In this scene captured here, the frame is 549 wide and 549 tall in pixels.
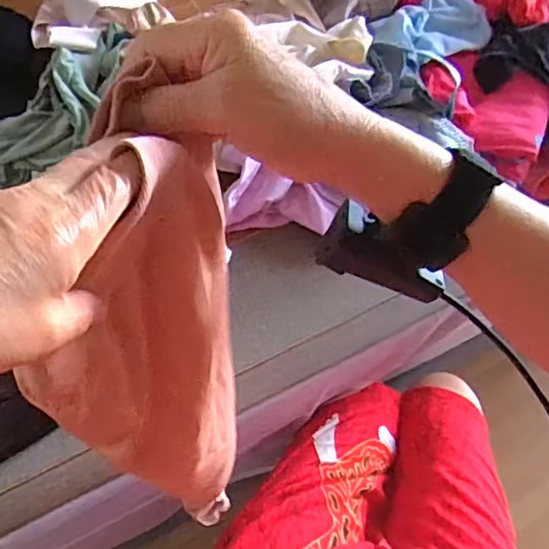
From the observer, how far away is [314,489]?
57.0 centimetres

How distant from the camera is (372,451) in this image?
62.5 cm

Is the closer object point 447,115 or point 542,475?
point 447,115

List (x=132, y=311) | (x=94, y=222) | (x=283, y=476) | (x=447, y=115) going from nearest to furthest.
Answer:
1. (x=94, y=222)
2. (x=132, y=311)
3. (x=283, y=476)
4. (x=447, y=115)

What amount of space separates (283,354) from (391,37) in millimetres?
407

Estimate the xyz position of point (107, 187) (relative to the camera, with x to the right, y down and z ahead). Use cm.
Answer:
(-6.6, -3.3, 22.8)

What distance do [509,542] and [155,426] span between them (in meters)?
0.433

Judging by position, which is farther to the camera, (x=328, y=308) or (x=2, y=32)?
(x=2, y=32)

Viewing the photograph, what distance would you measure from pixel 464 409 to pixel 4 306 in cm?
57.8

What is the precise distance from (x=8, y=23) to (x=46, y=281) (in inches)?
24.66

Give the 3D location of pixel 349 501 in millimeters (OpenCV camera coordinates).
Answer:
(78, 238, 581)

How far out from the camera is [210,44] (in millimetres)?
265

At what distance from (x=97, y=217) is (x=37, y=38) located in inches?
22.70

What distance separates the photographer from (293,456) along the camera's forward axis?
616 millimetres

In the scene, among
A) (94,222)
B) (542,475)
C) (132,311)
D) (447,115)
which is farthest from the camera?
(542,475)

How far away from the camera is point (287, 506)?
0.561 meters

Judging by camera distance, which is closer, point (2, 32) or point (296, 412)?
point (296, 412)

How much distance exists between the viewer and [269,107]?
0.870 ft

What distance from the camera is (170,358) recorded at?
0.312 metres

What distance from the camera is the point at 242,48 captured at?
0.853 ft

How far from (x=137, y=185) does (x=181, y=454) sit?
0.613 ft

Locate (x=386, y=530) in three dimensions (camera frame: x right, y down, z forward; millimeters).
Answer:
(120, 274, 592)

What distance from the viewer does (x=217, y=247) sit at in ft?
1.031
